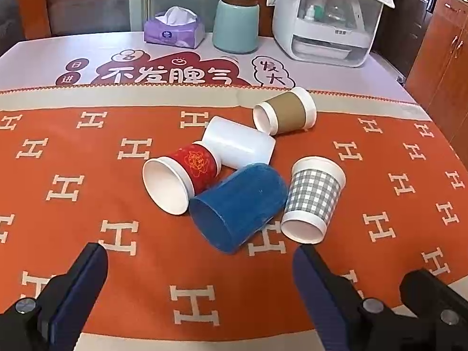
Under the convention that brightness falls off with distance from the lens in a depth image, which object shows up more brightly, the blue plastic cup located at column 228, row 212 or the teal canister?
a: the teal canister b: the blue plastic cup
b
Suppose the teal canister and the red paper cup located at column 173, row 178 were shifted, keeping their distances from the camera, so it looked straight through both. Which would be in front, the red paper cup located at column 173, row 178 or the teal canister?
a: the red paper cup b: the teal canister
a
